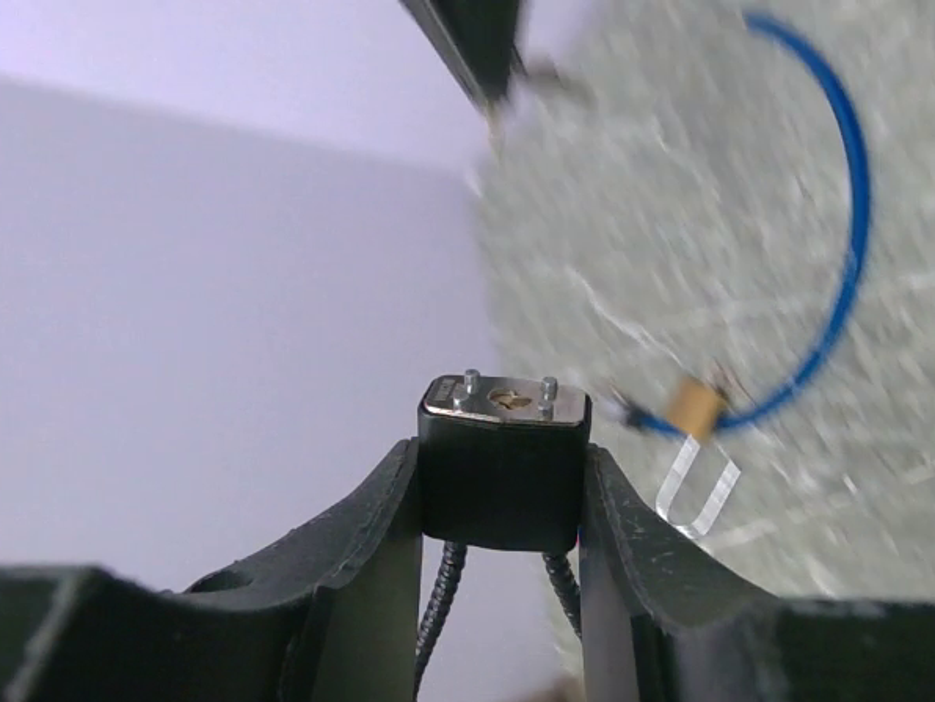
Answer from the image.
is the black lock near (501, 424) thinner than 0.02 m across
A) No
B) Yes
A
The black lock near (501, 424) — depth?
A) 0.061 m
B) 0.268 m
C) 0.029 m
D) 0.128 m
D
